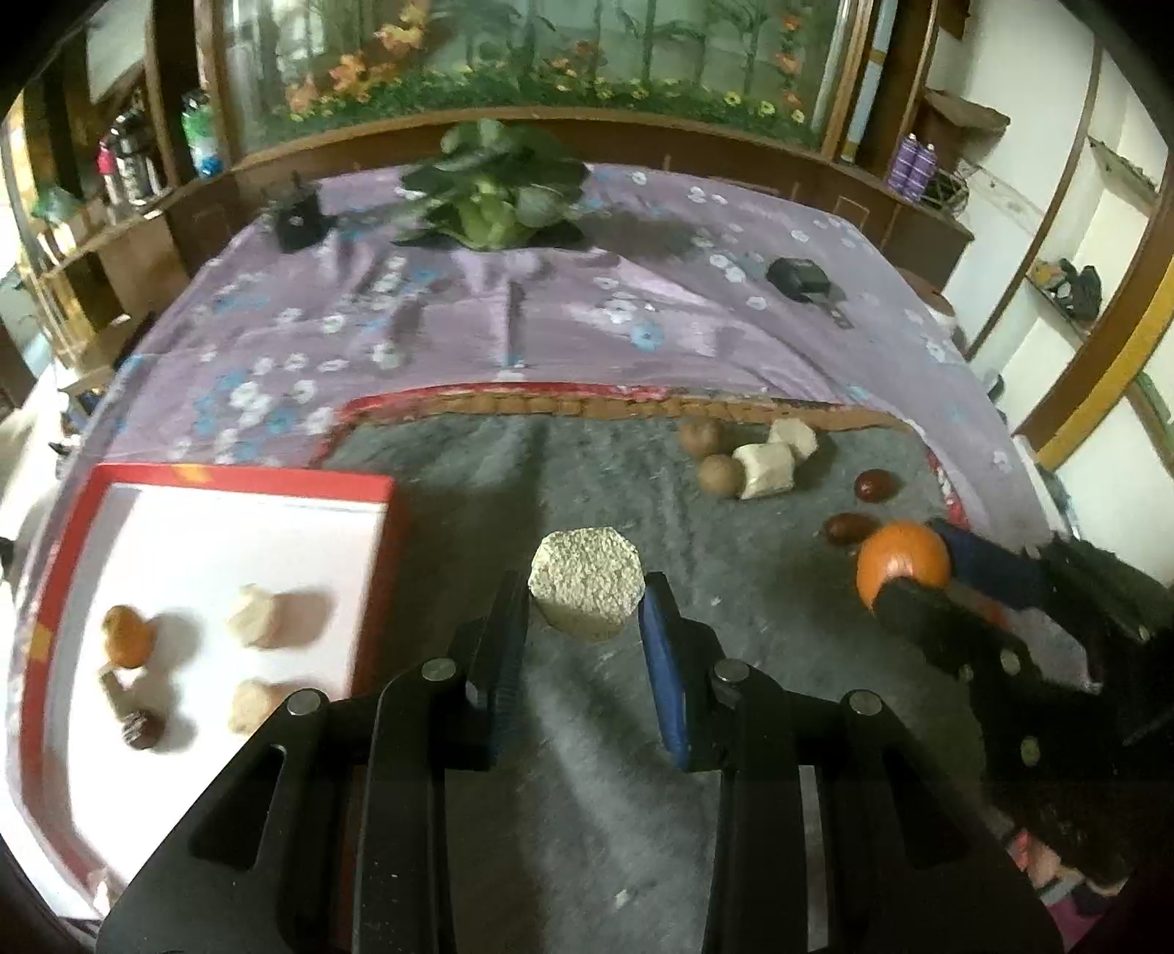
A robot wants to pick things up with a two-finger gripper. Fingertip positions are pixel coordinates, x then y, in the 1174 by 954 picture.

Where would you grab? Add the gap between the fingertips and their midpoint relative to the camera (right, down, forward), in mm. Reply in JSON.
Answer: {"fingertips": [[230, 602], [294, 645]], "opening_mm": 44, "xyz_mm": [-141, 63, 155]}

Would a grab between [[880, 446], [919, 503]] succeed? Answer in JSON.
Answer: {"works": false, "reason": "misses"}

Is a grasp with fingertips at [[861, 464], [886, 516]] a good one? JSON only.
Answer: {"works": true}

